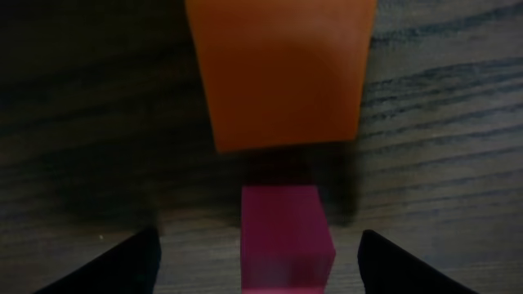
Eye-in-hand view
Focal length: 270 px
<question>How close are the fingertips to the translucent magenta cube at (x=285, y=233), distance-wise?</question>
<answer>approximately 1 in</answer>
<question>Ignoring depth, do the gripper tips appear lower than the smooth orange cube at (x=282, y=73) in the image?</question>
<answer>yes</answer>
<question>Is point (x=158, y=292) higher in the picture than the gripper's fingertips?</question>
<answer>no</answer>
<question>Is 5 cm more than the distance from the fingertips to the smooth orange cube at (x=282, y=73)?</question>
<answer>no</answer>
